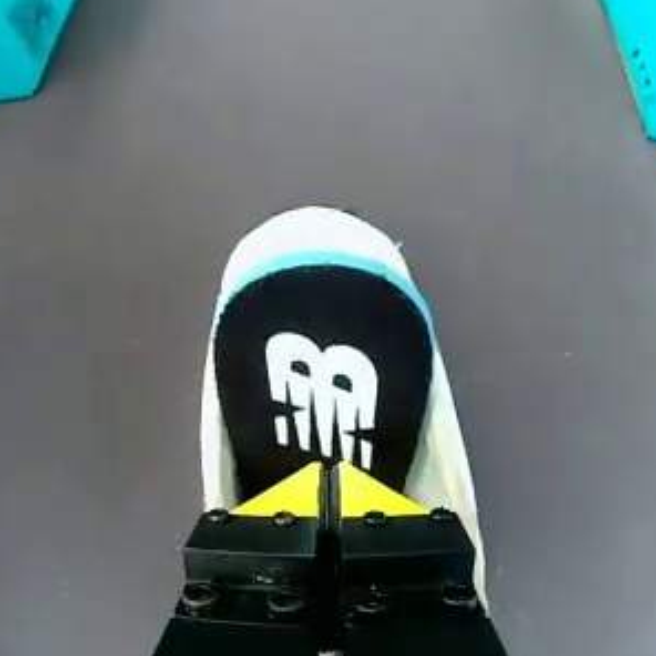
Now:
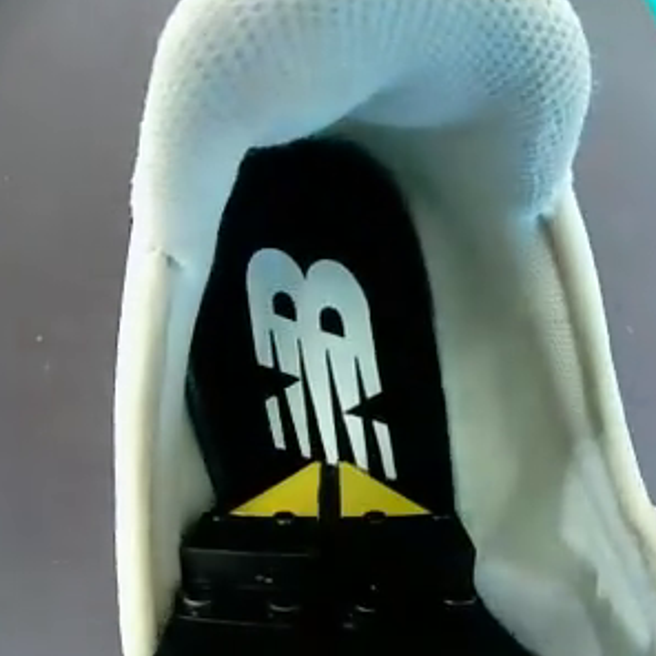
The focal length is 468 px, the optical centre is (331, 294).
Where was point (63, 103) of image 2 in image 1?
[151, 178]
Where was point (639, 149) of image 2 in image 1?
[592, 203]
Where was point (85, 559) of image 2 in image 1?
[160, 487]
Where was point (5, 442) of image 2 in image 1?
[111, 407]
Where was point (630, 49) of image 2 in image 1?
[600, 111]
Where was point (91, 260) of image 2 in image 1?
[177, 291]
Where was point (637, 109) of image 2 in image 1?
[596, 167]
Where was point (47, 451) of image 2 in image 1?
[142, 413]
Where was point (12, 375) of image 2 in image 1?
[119, 364]
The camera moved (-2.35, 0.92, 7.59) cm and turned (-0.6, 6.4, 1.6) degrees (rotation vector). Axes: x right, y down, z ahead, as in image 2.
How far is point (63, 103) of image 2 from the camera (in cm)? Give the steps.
Same point in image 1: (151, 178)
Lens distortion: too large to triangulate
Depth ≈ 13.9 cm
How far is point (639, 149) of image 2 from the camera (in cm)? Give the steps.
Same point in image 1: (592, 203)
Lens distortion: too large to triangulate
Depth ≈ 18.3 cm
